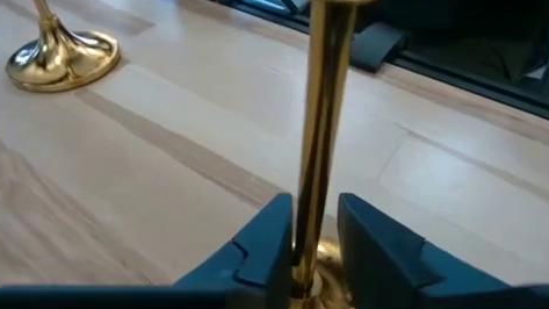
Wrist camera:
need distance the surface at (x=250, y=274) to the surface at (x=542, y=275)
Just about 0.140 m.
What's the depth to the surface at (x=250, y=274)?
It's 0.062 m away.
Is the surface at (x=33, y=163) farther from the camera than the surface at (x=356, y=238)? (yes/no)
yes
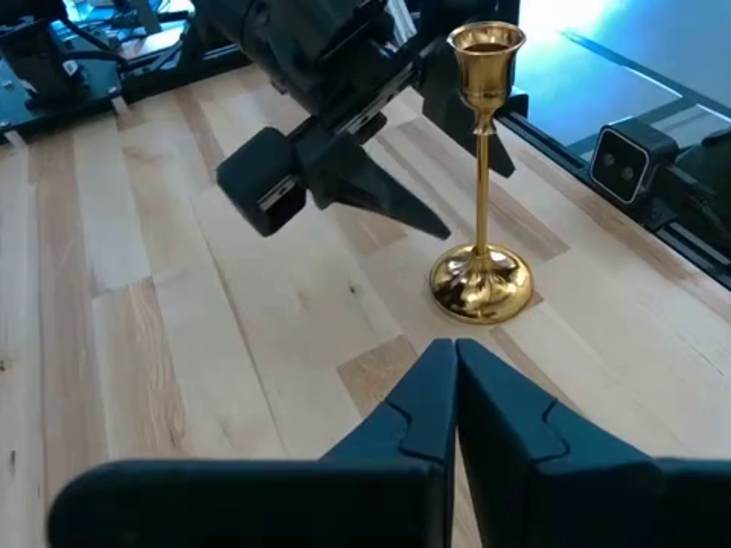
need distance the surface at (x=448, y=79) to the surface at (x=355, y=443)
Just about 0.275 m.
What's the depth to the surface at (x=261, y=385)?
It's 0.306 m away.
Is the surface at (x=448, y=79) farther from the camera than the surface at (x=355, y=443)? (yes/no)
yes
